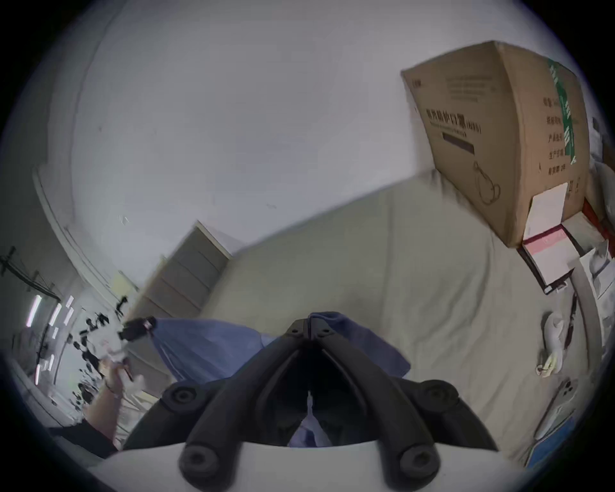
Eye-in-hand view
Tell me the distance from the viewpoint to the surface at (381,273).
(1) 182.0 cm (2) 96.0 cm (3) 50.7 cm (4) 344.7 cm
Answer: (3) 50.7 cm
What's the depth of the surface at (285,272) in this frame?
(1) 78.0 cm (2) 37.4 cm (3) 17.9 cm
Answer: (1) 78.0 cm
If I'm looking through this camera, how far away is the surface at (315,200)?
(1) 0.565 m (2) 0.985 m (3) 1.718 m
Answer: (2) 0.985 m
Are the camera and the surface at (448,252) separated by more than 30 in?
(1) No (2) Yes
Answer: (1) No
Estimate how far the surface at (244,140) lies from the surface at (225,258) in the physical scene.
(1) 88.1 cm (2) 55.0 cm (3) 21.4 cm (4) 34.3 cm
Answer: (1) 88.1 cm
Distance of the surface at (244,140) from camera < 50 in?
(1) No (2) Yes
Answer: (2) Yes
